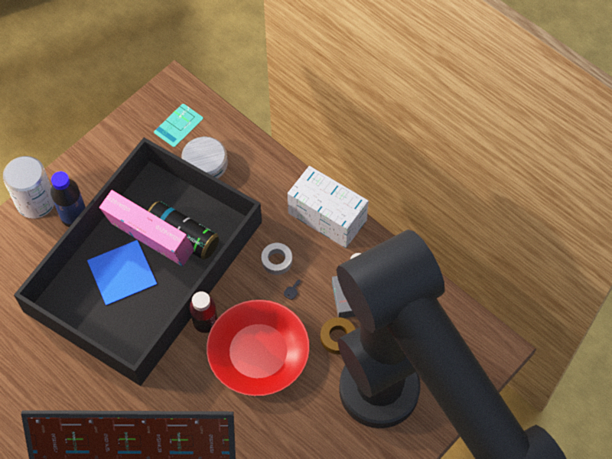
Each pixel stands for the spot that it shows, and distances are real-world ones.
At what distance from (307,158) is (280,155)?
2.224ft

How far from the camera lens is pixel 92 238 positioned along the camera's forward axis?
2.119m

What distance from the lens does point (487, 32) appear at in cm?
195.1

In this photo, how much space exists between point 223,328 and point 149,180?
13.51 inches

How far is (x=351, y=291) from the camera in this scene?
159.9 centimetres

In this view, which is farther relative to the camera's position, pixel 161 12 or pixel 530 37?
pixel 161 12

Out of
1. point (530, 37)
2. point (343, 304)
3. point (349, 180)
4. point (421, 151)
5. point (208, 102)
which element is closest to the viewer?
point (530, 37)

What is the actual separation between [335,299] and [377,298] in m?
0.503

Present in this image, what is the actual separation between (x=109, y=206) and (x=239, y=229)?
23.3 centimetres

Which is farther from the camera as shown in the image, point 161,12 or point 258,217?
point 161,12

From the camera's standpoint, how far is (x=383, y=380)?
1.772 metres

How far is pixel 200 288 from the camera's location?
201.2 cm

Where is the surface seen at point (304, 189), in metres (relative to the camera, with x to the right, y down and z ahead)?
(-0.003, -0.073, 2.079)

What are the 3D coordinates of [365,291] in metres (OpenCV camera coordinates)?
(0.080, 0.083, 1.549)

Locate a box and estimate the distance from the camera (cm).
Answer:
[147,228], 199.3 cm

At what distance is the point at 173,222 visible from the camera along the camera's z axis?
2.074 metres

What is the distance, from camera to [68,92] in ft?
11.076

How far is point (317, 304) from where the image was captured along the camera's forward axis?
2060 mm
